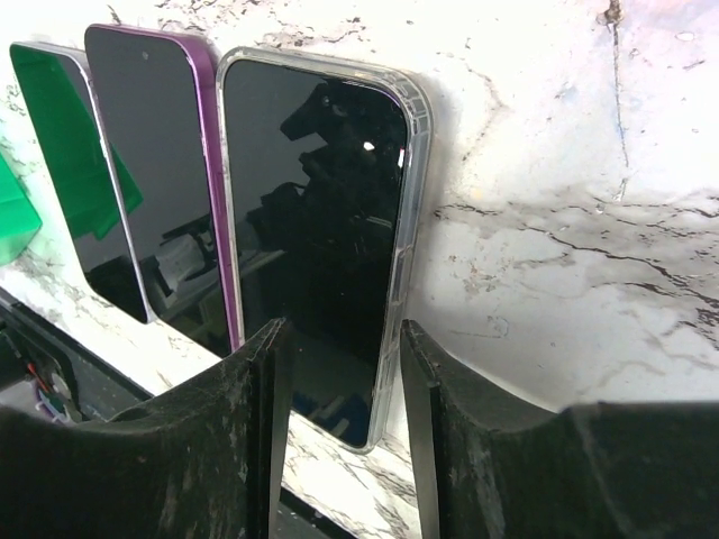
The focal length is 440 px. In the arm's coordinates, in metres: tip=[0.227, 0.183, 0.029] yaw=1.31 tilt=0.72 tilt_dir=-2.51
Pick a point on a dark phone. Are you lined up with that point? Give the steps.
Dark phone: pixel (51, 72)
Going straight down, the gripper lands at: (354, 323)
Gap right in the image: about -0.165 m
Gap up in the image: about 0.081 m
Image right, in the arm's axes = (cos(yaw), sin(yaw)) = (cos(1.31), sin(1.31)) = (0.258, 0.966)
Image up, in the arm's axes = (-sin(yaw), cos(yaw)) = (-0.966, 0.258)
Move = gap right * image right + gap up * image up = -0.165 * (0.258, 0.966) + 0.081 * (-0.966, 0.258) = (-0.121, -0.138) m
New position = tip + move = (0.227, 0.183) + (-0.121, -0.138) = (0.106, 0.045) m
Length of the move = sqrt((-0.121)^2 + (-0.138)^2) = 0.184 m
Lined up (within 0.02 m)? 0.184 >= 0.02, so no
